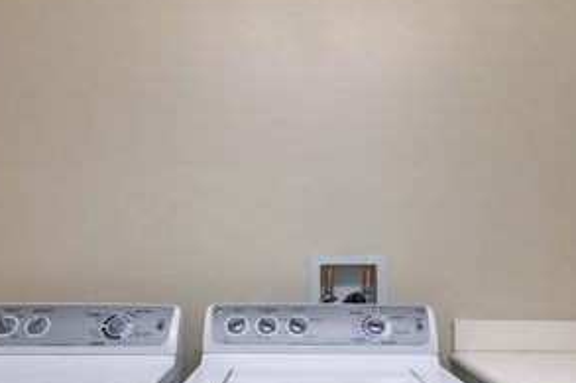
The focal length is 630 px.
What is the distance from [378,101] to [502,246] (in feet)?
2.06

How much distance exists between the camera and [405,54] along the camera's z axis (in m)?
2.12

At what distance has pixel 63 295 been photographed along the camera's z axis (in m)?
2.03

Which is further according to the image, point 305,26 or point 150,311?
point 305,26

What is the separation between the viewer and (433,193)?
207 centimetres

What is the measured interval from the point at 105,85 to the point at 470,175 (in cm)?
124

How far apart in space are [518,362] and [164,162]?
4.19 feet

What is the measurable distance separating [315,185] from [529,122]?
0.73 meters

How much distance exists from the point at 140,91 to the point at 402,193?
0.93 m

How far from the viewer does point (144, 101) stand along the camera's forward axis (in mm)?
2118

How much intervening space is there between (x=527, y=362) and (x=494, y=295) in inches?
10.9

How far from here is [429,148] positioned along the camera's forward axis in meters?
2.09

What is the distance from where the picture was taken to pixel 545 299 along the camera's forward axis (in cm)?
203

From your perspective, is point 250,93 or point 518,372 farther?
point 250,93

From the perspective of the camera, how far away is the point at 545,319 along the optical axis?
79.3 inches

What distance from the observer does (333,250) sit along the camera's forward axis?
80.6 inches

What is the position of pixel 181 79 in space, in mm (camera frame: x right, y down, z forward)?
(-349, -361, 2123)

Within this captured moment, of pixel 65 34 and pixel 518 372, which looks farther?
pixel 65 34

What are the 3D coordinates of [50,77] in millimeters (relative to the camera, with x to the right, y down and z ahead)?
(-786, -369, 2131)

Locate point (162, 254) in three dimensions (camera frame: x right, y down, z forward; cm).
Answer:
(-41, 21, 206)

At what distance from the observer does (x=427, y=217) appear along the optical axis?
2064 mm
